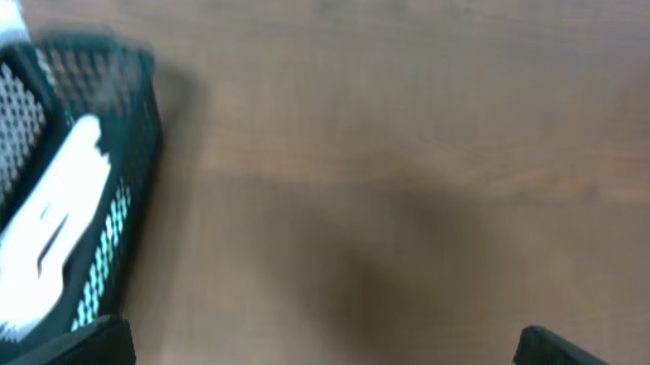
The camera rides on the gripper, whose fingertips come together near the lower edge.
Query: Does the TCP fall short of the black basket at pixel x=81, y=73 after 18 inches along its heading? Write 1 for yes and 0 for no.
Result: 0
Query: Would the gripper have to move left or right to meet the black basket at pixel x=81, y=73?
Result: I'm going with left.
